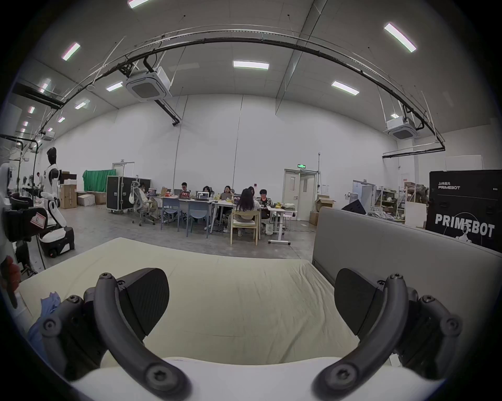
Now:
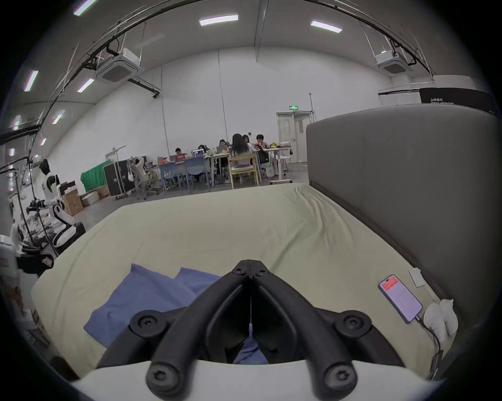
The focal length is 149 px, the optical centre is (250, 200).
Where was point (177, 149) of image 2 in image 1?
[183, 184]
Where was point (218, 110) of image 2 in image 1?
[230, 155]
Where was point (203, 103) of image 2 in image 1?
[218, 145]
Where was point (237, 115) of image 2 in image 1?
[247, 164]
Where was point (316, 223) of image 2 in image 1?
[319, 316]
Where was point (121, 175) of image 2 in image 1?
[123, 192]
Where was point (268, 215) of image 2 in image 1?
[275, 301]
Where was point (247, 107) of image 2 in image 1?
[258, 158]
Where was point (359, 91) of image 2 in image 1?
[364, 154]
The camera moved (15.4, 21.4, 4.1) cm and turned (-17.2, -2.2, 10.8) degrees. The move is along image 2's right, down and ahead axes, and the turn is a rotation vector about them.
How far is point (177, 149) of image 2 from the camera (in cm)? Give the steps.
In image 1: (183, 184)
Lens distortion: too large to triangulate
Depth ≈ 482.7 cm
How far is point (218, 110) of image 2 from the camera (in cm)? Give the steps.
In image 1: (230, 155)
Lens distortion: too large to triangulate
Depth ≈ 508.3 cm
